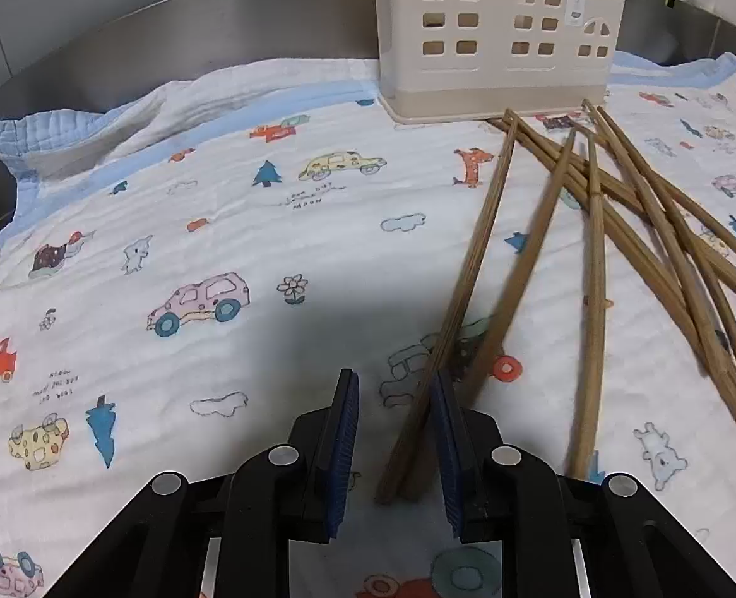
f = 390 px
depth separation the cream plastic utensil holder located at [493, 33] to the spot at [350, 55]: 9.8 cm
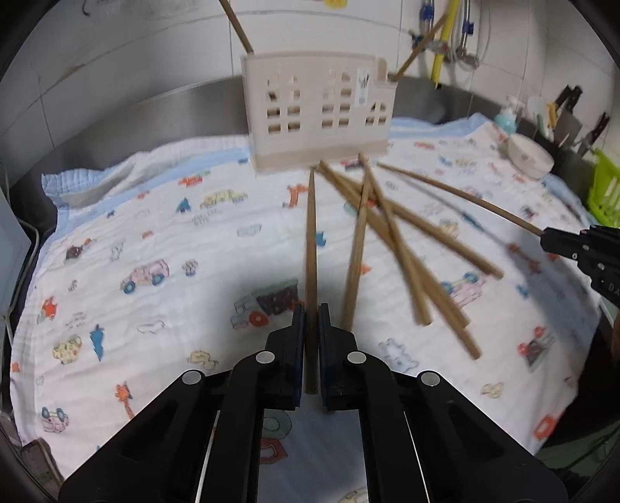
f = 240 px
depth separation the patterned cloth located at [163, 240] to the spot at [373, 202]: 4.0 cm
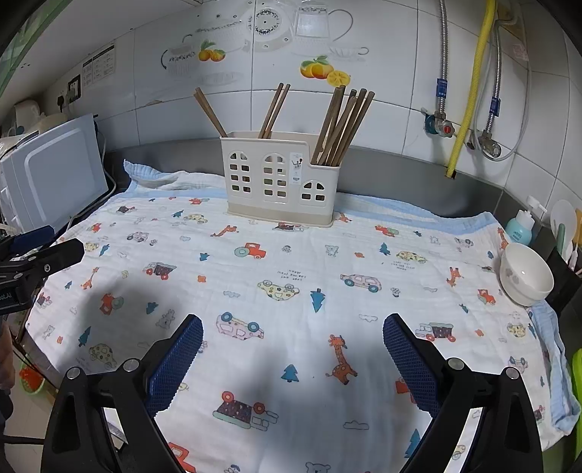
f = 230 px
depth separation the patterned cloth located at [292, 282] to the cream utensil holder located at [278, 177]: 7.2 cm
